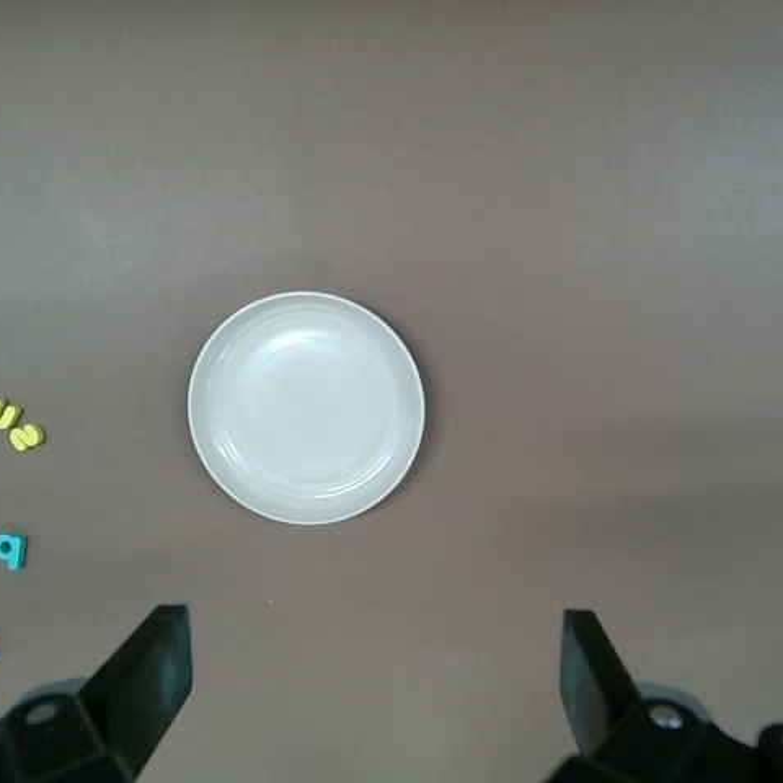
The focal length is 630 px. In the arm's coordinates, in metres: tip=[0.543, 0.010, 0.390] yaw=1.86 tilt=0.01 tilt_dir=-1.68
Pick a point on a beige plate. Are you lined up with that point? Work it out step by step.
Beige plate: pixel (309, 408)
Spot straight below the gripper: (411, 415)
Error right in the picture ≈ -0.088 m
Error up in the picture ≈ 0.005 m
Picture right, in the arm's axes = (cos(yaw), sin(yaw)) = (cos(1.86), sin(1.86)) = (-0.285, 0.958)
Picture up, in the arm's axes = (-sin(yaw), cos(yaw)) = (-0.958, -0.285)
Move = error right * picture right + error up * picture up = -0.088 * (-0.285, 0.958) + 0.005 * (-0.958, -0.285) = (0.020, -0.086) m
New position = tip + move = (0.543, 0.010) + (0.020, -0.086) = (0.563, -0.076) m
Distance to move = sqrt(0.020^2 + (-0.086)^2) = 0.088 m
Lined up (within 0.02 m)? 0.088 >= 0.02, so no
